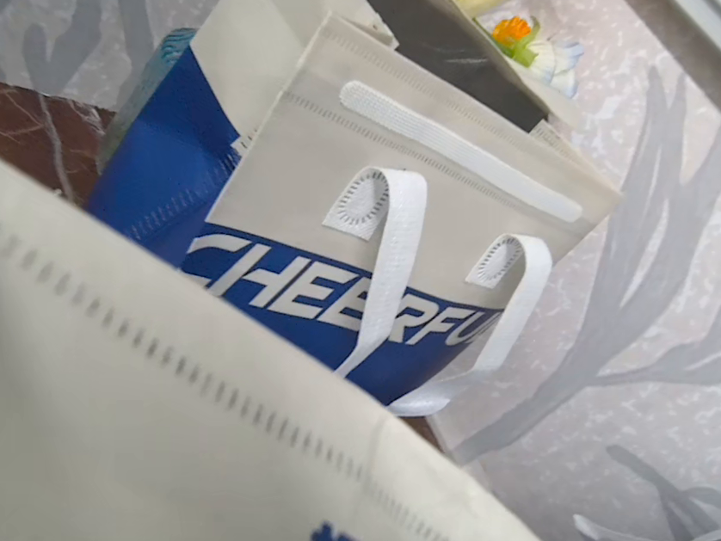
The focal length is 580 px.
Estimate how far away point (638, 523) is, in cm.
49.3
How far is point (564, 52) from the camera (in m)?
0.47
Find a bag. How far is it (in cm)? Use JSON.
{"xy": [245, 183], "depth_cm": 20.9}
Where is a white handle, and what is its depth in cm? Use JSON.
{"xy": [434, 395], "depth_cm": 31.7}
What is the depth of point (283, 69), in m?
0.23
